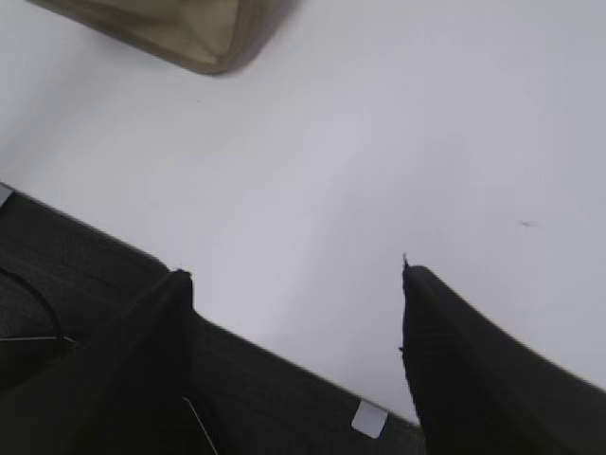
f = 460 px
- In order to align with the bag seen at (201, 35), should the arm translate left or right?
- left
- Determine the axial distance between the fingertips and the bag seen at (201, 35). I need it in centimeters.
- ~33.5 cm
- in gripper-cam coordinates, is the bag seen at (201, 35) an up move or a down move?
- up
